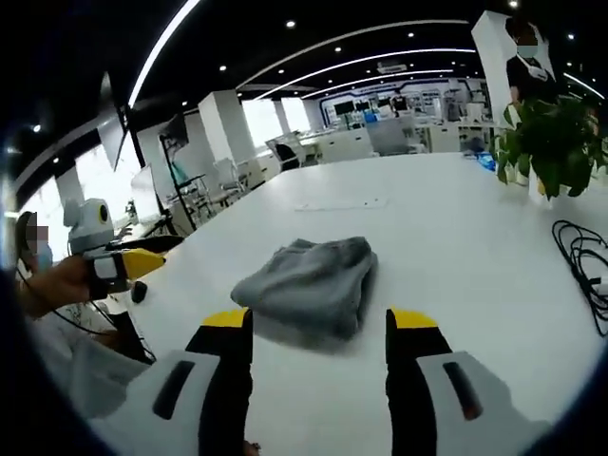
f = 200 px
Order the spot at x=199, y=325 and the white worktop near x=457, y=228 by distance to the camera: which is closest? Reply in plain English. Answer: Between the white worktop near x=457, y=228 and the spot at x=199, y=325, the nearer to the camera turns out to be the spot at x=199, y=325.
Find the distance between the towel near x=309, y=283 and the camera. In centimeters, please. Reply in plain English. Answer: The towel near x=309, y=283 lies at roughly 27.9 cm from the camera.
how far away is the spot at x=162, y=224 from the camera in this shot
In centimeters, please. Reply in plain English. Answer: In this image, the depth of the spot at x=162, y=224 is roughly 68.8 cm.
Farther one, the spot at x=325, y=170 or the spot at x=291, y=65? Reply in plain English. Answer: In terms of distance to the camera, between the spot at x=325, y=170 and the spot at x=291, y=65 the larger belongs to the spot at x=291, y=65.
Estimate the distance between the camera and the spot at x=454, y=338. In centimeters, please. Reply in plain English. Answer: The camera is separated from the spot at x=454, y=338 by 16.7 cm.
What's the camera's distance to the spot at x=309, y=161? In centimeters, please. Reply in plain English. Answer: The spot at x=309, y=161 lies at roughly 295.6 cm from the camera.
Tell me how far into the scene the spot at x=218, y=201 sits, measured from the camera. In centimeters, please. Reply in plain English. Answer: From the viewpoint of this photo, the spot at x=218, y=201 is 296.9 cm away.
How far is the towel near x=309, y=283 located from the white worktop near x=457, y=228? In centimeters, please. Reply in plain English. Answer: A straight line from the towel near x=309, y=283 to the white worktop near x=457, y=228 would be 31.7 cm long.
